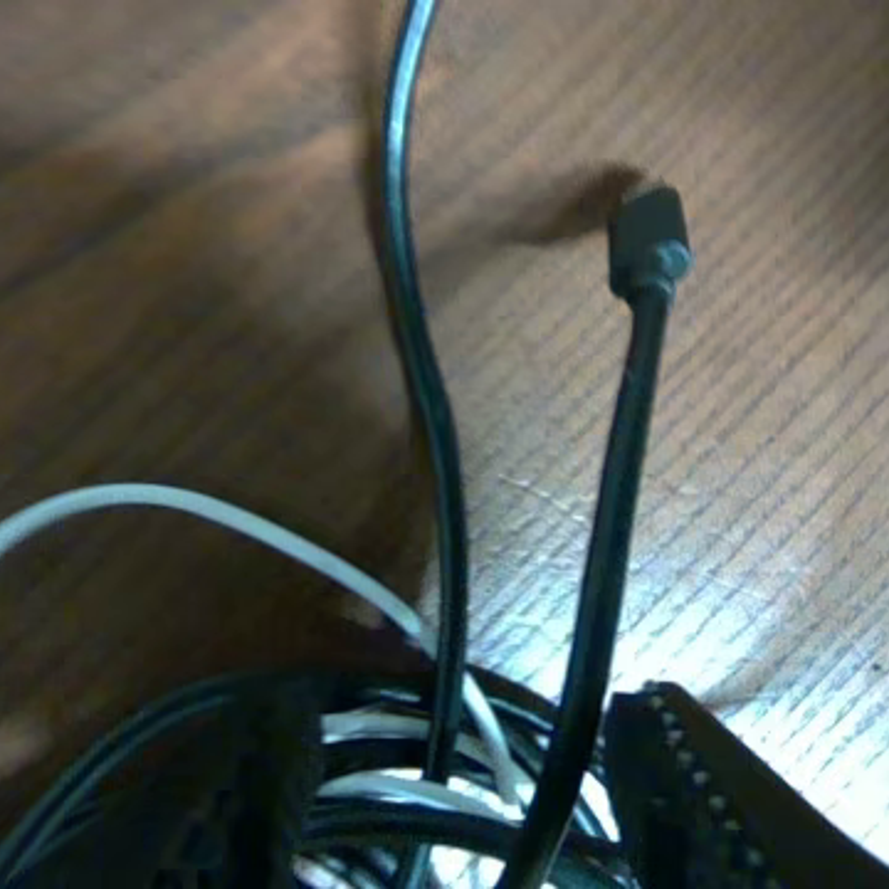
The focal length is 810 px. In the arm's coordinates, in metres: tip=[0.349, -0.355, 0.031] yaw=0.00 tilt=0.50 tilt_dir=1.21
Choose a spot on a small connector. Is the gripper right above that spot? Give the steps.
Small connector: at (648, 238)
Spot straight below the gripper: (417, 658)
Gap right in the picture ~ 0.029 m
Gap up in the picture ~ 0.064 m
Picture right, in the arm's axes = (cos(yaw), sin(yaw)) = (cos(0.00), sin(0.00)) = (1.000, 0.000)
Picture up, in the arm's axes = (-sin(yaw), cos(yaw)) = (0.000, 1.000)
Move = gap right * picture right + gap up * picture up = 0.029 * (1.000, 0.000) + 0.064 * (0.000, 1.000) = (0.029, 0.064) m
New position = tip + move = (0.349, -0.355) + (0.029, 0.064) = (0.378, -0.291) m
Distance to move = sqrt(0.029**2 + 0.064**2) = 0.070 m
Lined up (within 0.02 m)? 0.070 >= 0.02, so no
